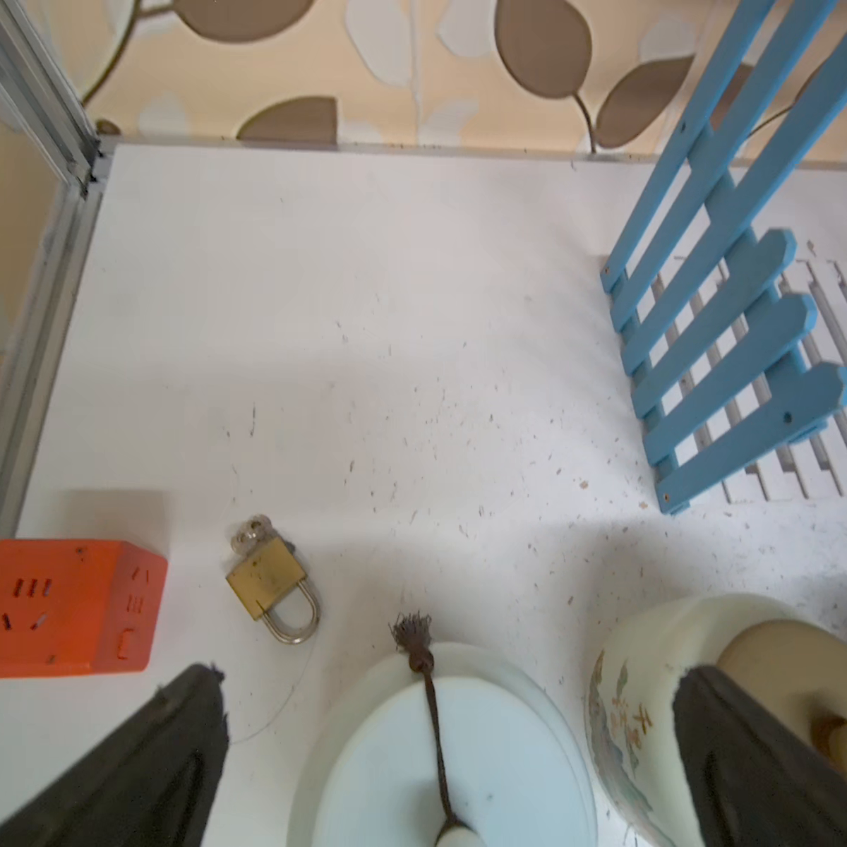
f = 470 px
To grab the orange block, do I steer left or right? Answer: left
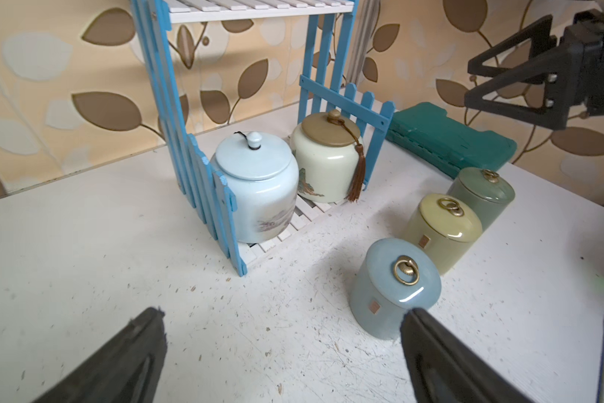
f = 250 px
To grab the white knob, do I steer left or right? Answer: left
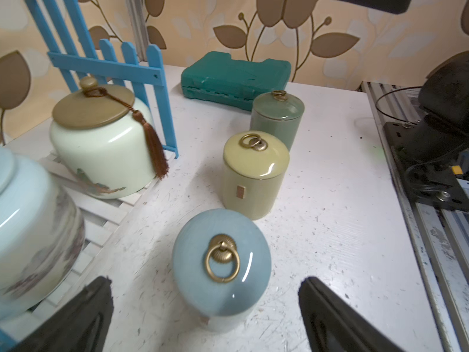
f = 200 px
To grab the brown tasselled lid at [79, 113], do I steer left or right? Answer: left
